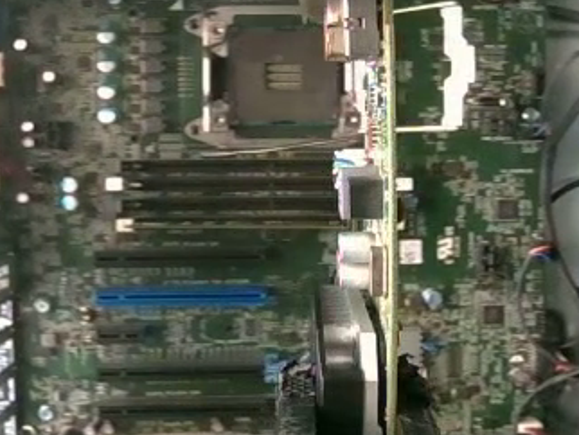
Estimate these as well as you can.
(1) Tell me: the spot at (400, 407) or the spot at (15, 26), which is nearer the camera?
Solution: the spot at (400, 407)
(2) distance from camera to the spot at (135, 81), in centimeters?
Solution: 37.5 centimetres
(3) Quick one: depth of the spot at (371, 281), in centimeters?
Solution: 15.0 centimetres
(4) How far is the spot at (31, 367) from me, looking through this camera, in centimeters?
Solution: 39.0 centimetres
(5) Depth to the spot at (150, 408), please. In centimeters, please.
Solution: 39.0 centimetres
